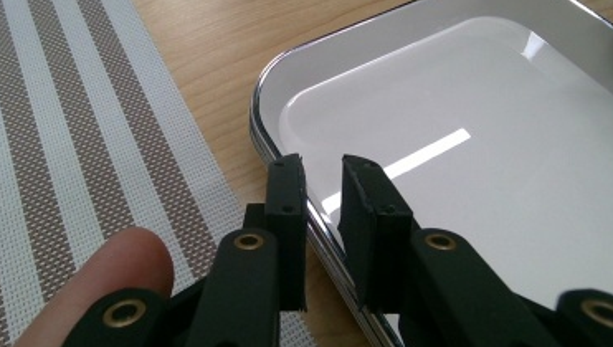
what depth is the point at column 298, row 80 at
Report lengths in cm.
15.5 cm
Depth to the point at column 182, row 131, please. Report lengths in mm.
148 mm
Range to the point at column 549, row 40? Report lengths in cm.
19.1 cm
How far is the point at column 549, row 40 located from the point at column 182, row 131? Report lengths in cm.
19.2 cm
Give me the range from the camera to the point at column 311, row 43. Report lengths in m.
0.145 m
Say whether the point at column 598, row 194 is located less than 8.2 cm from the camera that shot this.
No
